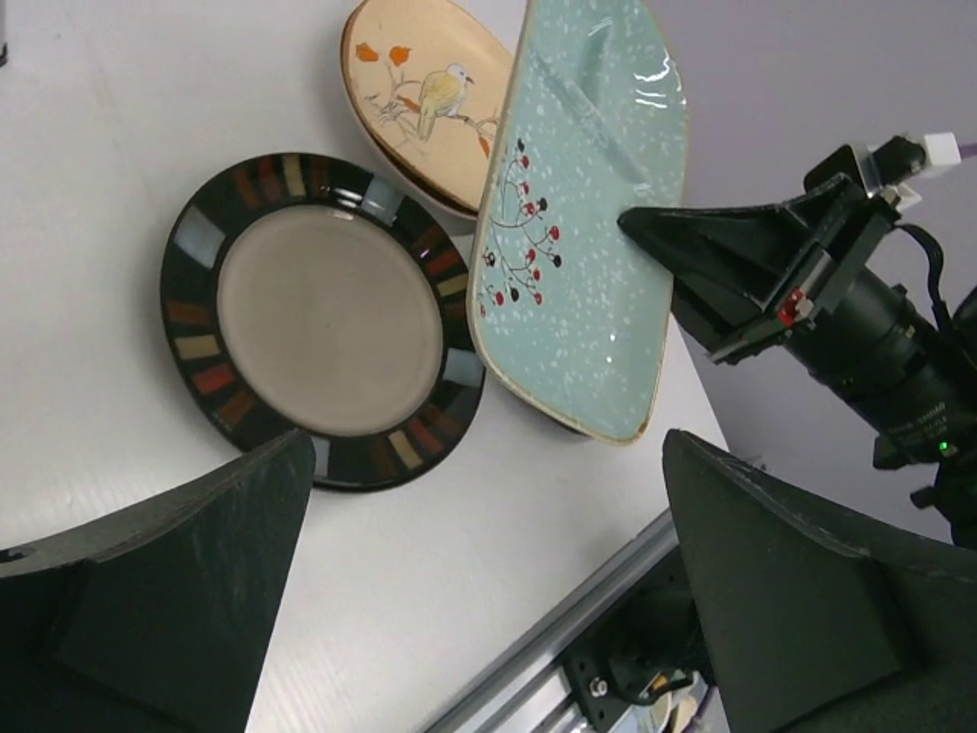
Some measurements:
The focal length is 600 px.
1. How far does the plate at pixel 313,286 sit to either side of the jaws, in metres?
0.114 metres to the left
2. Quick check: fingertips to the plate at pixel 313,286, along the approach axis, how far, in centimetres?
21.1 centimetres
